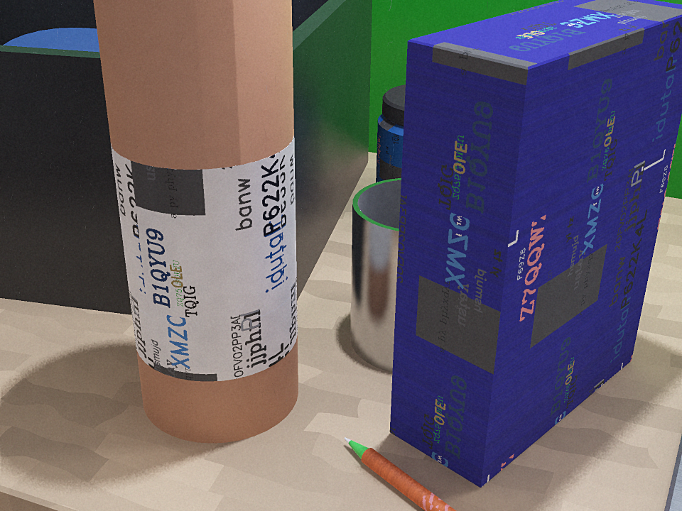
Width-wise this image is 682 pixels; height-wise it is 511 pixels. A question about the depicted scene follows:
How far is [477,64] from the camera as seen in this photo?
341 mm

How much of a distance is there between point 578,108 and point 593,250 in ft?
0.292

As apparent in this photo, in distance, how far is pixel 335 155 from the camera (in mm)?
654

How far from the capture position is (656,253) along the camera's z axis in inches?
25.45

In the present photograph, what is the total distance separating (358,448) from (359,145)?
367 mm

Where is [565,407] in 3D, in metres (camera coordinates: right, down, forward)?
(0.122, 0.083, 0.468)

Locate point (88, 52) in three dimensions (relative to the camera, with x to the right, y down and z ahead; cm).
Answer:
(-14.5, -11.7, 49.5)

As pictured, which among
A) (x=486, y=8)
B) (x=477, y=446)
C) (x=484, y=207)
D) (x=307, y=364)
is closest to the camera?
(x=484, y=207)

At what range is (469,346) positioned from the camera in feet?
1.299

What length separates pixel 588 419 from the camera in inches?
18.61

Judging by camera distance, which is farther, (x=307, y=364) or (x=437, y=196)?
(x=307, y=364)

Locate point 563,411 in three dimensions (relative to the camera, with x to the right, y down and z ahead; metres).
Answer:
(0.121, 0.085, 0.469)

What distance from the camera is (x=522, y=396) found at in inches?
16.64

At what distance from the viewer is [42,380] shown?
0.499m

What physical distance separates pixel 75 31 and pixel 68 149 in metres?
0.196

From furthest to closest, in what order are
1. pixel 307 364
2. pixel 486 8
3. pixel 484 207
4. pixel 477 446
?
1. pixel 486 8
2. pixel 307 364
3. pixel 477 446
4. pixel 484 207

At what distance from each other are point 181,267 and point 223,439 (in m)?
0.104

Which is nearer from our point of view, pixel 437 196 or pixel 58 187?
pixel 437 196

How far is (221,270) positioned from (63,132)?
17.1 centimetres

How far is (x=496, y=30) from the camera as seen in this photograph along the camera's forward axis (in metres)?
0.377

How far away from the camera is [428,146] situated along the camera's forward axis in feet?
1.223

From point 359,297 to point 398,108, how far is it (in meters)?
0.181
